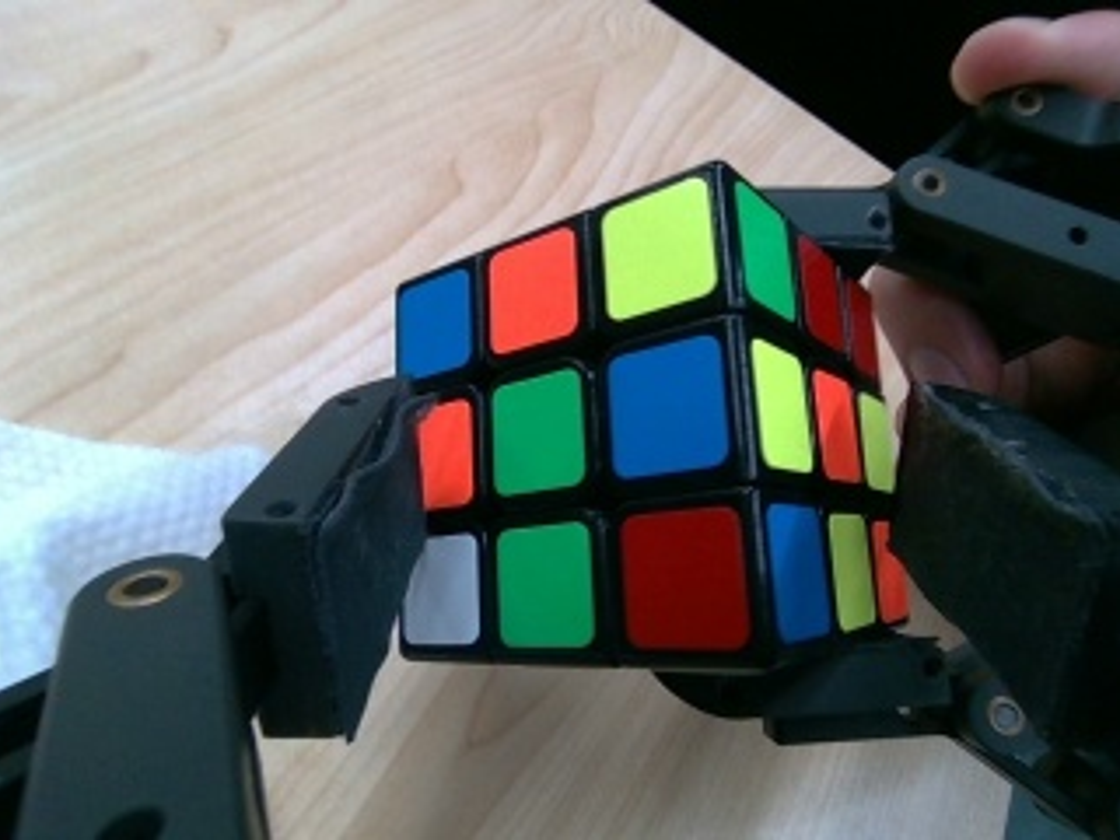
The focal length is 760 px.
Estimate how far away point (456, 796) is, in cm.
16.2
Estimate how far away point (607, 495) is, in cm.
10.5
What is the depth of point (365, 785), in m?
0.157
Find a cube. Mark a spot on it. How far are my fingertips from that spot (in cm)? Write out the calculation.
Where the fingertips would meet: pixel (651, 433), depth ~ 11.2 cm
Cube: pixel (638, 351), depth ~ 10.6 cm
Ahead = object depth - fingertip depth = 10.6 - 11.2 = -0.6 cm
Right of the fingertips ~ -0.2 cm
Down from the fingertips ~ -1.1 cm
Total distance = sqrt(ahead**2 + right**2 + down**2) = sqrt((-0.6)**2 + (-0.2)**2 + (-1.1)**2) = 1.3 cm
